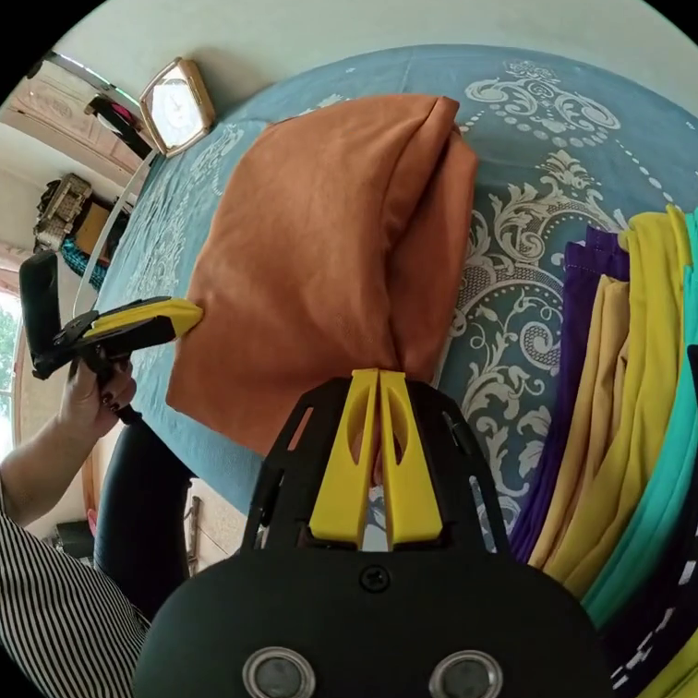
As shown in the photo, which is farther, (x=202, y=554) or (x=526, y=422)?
(x=202, y=554)

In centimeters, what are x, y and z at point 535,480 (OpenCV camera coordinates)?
(14.6, 10.1, 15.2)

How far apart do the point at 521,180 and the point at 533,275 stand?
13.1 cm

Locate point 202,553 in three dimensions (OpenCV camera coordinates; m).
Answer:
(-0.904, 1.147, 1.078)

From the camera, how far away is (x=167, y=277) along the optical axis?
520 millimetres

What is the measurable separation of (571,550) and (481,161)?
0.402 metres

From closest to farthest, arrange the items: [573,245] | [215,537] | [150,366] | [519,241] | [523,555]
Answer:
[523,555]
[573,245]
[519,241]
[150,366]
[215,537]

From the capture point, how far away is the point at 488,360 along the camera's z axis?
0.200 m

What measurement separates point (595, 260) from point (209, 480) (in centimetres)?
51.3

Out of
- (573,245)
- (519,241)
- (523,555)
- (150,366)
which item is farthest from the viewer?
(150,366)

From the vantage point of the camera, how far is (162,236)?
24.19 inches

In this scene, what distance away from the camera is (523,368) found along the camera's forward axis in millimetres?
185

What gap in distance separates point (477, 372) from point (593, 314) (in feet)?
0.374

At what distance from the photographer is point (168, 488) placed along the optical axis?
1.347 ft

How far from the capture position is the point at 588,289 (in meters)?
0.157

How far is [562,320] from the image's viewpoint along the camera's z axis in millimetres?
167

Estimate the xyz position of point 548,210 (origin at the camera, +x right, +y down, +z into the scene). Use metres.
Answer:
(0.205, -0.156, 0.202)

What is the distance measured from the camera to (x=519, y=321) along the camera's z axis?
19.6 cm

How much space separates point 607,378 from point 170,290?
0.705 metres

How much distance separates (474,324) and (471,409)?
0.249 feet

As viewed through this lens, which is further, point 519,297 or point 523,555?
point 519,297

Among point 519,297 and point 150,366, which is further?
point 150,366

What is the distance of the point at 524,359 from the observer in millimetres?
187
